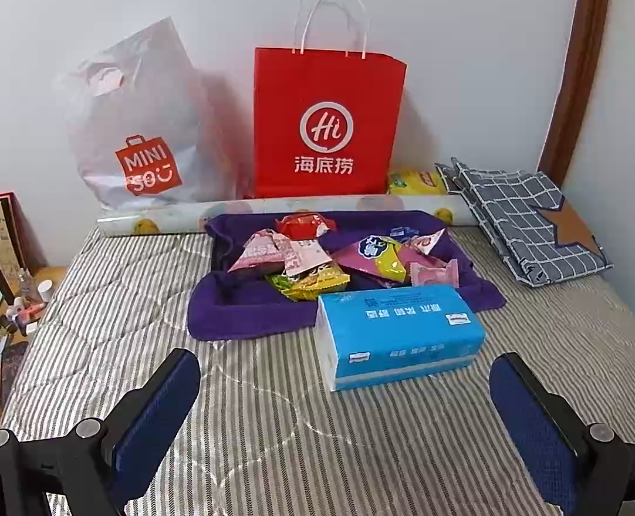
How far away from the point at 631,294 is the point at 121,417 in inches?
32.55

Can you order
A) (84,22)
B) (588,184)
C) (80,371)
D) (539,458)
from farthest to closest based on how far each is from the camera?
1. (588,184)
2. (84,22)
3. (80,371)
4. (539,458)

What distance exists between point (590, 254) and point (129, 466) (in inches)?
28.10

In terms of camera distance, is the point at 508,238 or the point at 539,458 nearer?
the point at 539,458

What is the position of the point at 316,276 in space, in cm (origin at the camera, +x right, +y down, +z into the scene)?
(-0.1, 1.9, 37.2)

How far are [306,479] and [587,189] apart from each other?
0.81 m

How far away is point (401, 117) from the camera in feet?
2.15

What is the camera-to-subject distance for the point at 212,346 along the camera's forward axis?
1.213ft

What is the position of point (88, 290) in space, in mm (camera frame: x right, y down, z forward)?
(-312, 44, 419)

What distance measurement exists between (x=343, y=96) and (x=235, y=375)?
419 millimetres

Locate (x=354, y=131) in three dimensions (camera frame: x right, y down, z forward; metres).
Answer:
(0.056, -0.201, 0.549)

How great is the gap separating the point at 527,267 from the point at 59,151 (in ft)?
2.85

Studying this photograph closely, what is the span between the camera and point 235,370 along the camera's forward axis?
345 millimetres

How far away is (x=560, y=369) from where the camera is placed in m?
0.35

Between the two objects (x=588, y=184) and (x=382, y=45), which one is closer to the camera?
(x=382, y=45)

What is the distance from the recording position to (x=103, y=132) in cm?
44.1

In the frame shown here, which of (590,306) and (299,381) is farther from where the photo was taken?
(590,306)

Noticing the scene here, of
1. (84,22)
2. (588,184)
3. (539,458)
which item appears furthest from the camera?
(588,184)

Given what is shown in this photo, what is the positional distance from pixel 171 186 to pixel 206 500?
435 mm

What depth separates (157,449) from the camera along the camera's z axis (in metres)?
0.08

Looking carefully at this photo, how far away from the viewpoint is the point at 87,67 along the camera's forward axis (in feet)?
1.20

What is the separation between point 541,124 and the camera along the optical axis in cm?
69.5

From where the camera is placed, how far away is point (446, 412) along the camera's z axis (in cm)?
30.9
